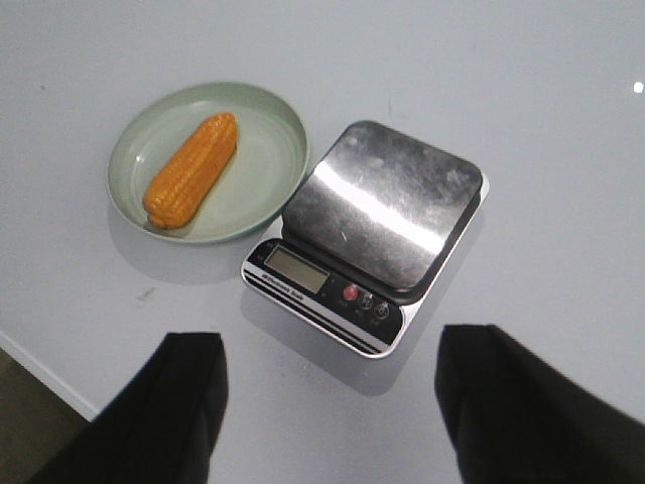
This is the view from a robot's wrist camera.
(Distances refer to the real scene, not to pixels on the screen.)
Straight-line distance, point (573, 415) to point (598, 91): 54.7 cm.
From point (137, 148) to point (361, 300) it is 28.6 cm.
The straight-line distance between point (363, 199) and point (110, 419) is 35.6 cm.
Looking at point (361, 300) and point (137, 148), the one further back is point (137, 148).
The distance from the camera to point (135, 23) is 65.1 cm.
